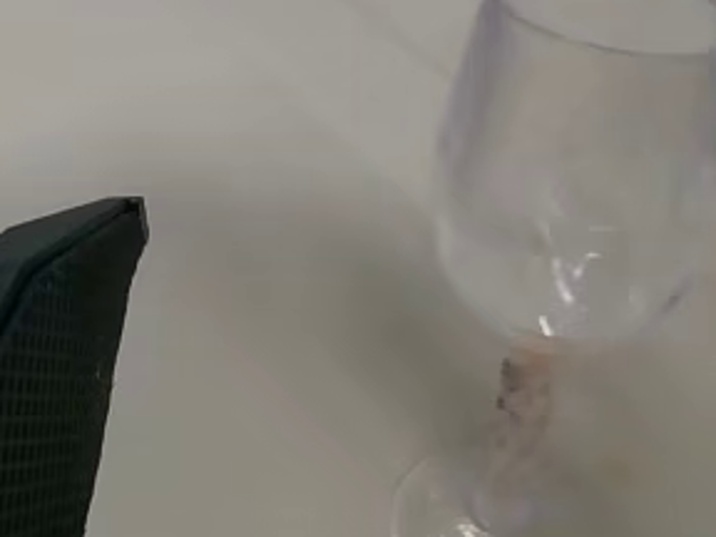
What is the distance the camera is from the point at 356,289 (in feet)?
1.189

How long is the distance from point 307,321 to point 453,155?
5.36 inches

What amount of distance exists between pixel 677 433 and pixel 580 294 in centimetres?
11.2

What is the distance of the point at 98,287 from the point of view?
89 mm

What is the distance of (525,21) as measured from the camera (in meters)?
0.197

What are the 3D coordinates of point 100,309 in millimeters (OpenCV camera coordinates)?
(-23, 4, 91)

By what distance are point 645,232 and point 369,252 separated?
17.7 cm

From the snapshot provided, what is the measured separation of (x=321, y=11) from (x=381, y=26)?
3.9 cm

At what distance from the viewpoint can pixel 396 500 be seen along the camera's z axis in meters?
0.293

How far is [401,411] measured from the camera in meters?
0.319

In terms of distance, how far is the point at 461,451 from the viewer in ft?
1.011

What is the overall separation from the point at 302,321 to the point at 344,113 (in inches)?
5.91

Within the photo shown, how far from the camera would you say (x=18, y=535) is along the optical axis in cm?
7.4

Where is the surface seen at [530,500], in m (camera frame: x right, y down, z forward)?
(0.050, 0.066, 0.294)

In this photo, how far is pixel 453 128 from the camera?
226 millimetres

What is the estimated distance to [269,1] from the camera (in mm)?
572

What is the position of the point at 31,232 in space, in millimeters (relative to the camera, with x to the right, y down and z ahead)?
(-29, -3, 87)
